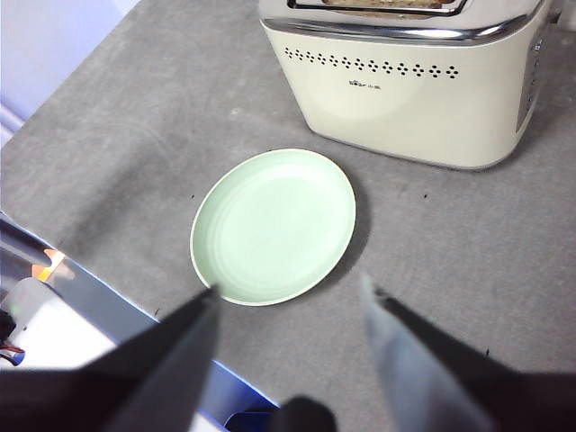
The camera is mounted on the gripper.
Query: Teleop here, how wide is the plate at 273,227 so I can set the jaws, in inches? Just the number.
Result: 7.5
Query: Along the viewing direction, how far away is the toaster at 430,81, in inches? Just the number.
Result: 13.1
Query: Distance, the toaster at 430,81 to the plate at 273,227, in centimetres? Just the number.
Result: 23.2
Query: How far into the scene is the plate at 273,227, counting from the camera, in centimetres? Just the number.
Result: 47.3
